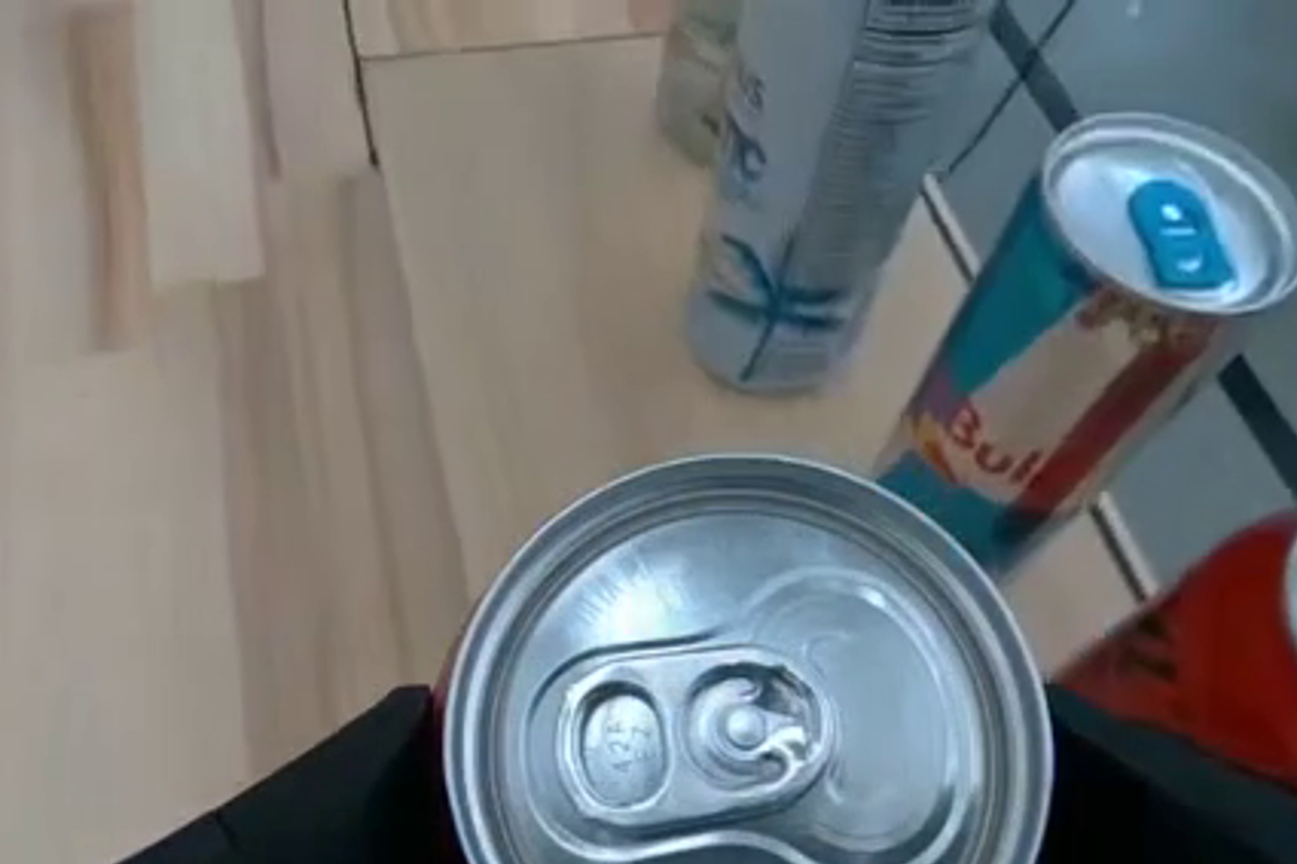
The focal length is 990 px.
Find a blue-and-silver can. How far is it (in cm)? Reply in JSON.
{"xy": [849, 74], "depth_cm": 21.7}
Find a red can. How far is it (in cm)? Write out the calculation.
Position in the image: (740, 718)
Edges: (440, 775), (1048, 775)
Size in the image = 1048 − 440 = 608 px
True size ≈ 5.2 cm
Distance = focal length × true size ÷ size in the image = 990 × 5.2 ÷ 608 = 8.5 cm
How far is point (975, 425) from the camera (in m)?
0.22
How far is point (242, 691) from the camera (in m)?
0.31
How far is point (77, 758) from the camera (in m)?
0.29
